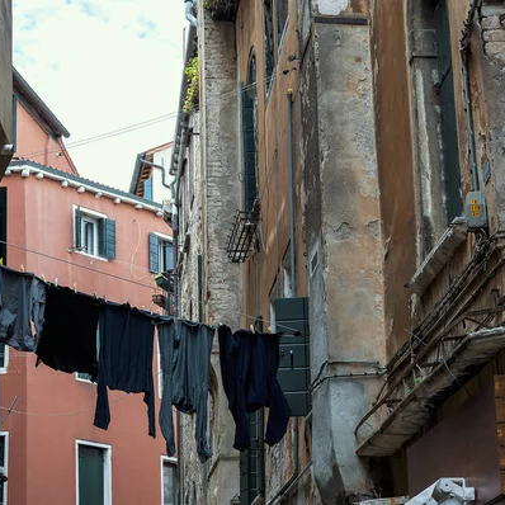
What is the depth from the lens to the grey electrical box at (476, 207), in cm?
813.3
